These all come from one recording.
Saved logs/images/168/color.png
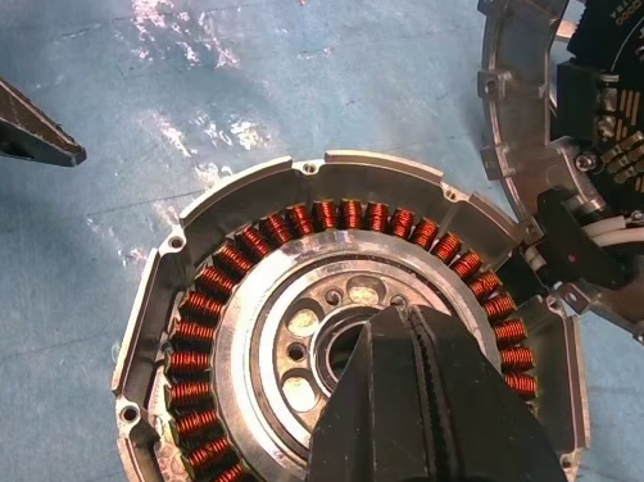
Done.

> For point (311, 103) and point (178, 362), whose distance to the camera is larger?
point (311, 103)
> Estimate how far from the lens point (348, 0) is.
184mm
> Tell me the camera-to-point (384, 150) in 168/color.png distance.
160mm
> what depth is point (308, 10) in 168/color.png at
181mm
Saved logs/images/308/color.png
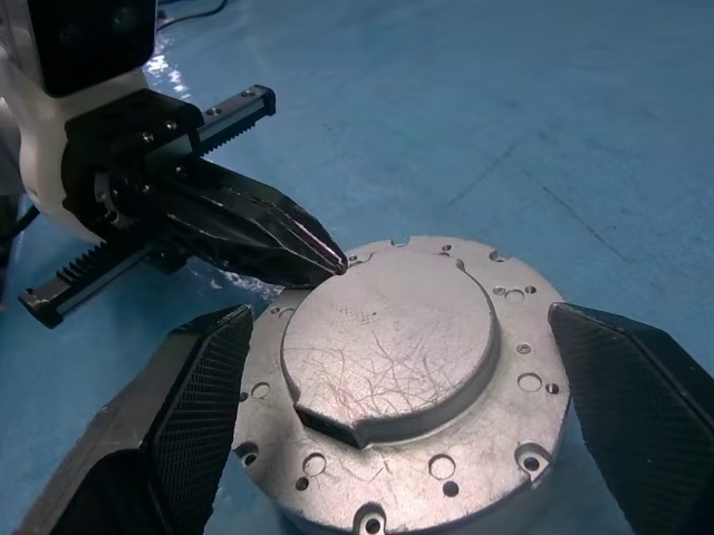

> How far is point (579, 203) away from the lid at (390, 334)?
132mm
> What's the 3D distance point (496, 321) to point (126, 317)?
165mm
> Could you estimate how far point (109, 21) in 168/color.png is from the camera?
172mm
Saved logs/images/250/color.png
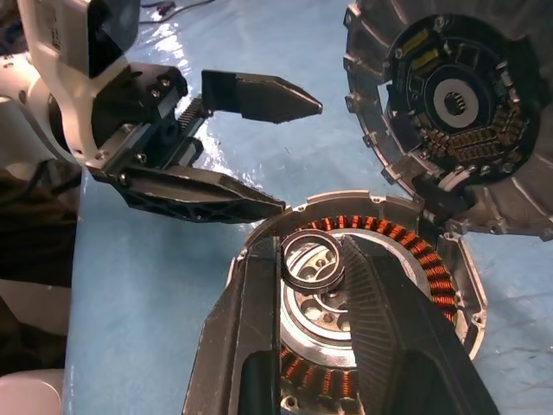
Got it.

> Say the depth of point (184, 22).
530mm
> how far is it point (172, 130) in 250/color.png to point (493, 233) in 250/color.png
163mm
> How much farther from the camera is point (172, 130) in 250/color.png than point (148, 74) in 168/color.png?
30mm
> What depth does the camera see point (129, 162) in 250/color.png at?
156mm
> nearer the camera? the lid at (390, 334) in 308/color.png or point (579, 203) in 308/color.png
the lid at (390, 334) in 308/color.png
